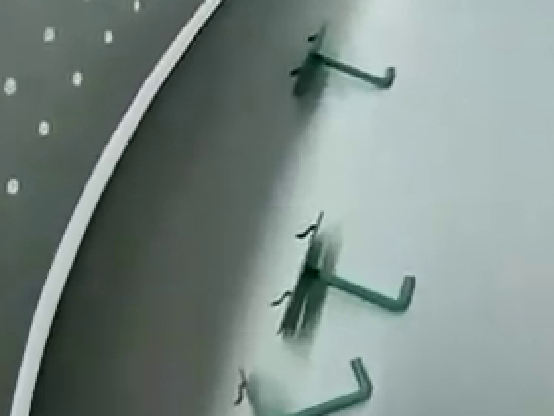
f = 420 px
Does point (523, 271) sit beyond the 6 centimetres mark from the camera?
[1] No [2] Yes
2
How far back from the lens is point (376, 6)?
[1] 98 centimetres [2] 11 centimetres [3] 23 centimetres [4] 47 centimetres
3
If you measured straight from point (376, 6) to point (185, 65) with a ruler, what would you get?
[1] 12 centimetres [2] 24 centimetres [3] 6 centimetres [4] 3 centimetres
1
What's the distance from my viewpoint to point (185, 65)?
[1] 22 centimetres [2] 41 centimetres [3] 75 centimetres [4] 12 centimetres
1
